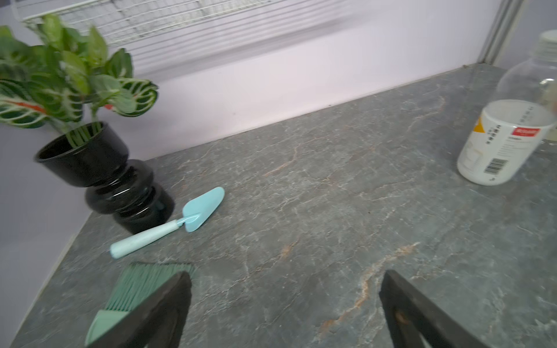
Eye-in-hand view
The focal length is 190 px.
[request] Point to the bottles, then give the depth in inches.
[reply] <506, 144>, 10.2 inches
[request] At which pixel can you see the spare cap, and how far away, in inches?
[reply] Not found.
